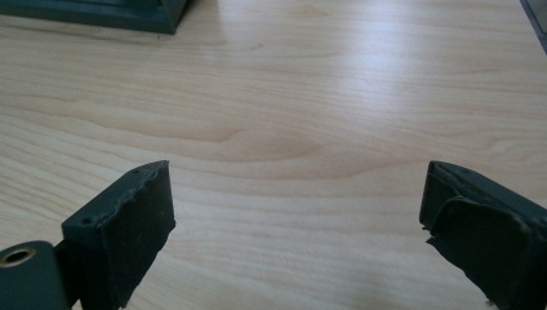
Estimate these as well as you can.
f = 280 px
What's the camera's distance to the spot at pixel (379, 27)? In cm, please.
24.3 centimeters
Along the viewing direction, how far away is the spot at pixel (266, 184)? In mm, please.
156 millimeters
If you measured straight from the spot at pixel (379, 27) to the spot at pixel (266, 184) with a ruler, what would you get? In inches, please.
7.2 inches
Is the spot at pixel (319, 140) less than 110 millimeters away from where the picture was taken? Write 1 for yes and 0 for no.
0
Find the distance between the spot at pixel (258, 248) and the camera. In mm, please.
134 millimeters
